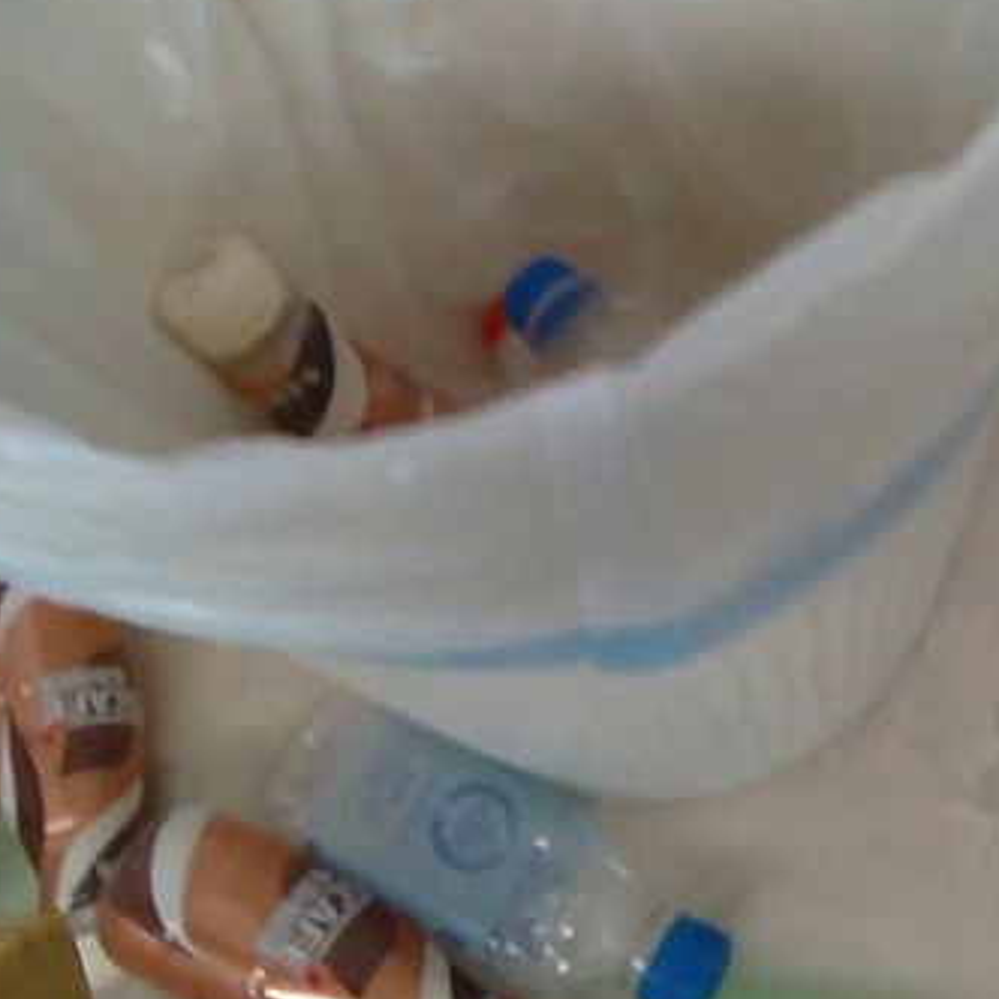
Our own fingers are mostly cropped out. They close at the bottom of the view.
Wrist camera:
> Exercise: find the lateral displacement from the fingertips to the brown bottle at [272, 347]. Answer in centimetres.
From here, 11.9 cm left.
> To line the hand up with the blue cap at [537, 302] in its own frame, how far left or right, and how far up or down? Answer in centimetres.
The gripper should go 5.5 cm left and 4.6 cm down.
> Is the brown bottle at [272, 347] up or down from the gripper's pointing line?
You'd move down.
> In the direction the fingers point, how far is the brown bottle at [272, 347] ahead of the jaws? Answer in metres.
Something like 0.265 m.
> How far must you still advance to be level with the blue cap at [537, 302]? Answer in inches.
14.7 in or so.
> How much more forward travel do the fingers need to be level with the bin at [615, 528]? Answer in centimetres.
That'd be 7.1 cm.
